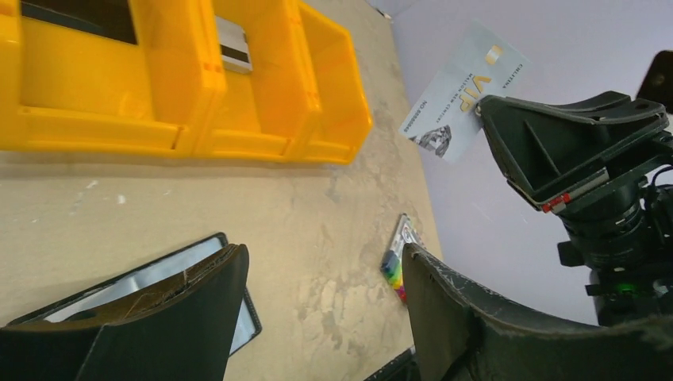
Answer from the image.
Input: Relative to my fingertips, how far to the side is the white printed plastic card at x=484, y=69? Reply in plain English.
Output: The left-right offset of the white printed plastic card at x=484, y=69 with respect to the end effector is 4.0 inches to the right.
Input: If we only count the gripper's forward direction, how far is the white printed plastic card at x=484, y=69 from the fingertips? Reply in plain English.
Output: Only counting the approach direction, the white printed plastic card at x=484, y=69 is forward of the fingertip plane by 5.1 inches.
